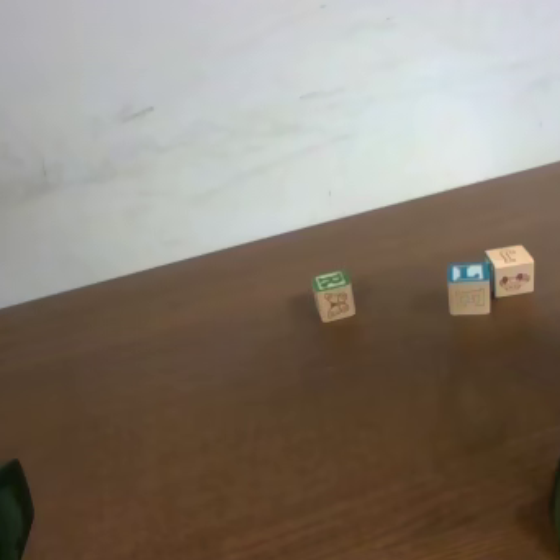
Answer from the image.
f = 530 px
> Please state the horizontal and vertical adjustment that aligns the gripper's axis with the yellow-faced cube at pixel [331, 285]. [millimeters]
Go 31 mm right and 116 mm down.
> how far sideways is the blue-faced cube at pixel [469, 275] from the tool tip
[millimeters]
135 mm right, roughly.
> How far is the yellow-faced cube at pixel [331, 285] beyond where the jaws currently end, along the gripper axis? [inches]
13.1 in forward.
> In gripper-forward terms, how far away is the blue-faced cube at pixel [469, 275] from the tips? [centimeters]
Estimated 30.6 cm.
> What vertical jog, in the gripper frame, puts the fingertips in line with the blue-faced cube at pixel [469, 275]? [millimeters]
You'd move 95 mm down.
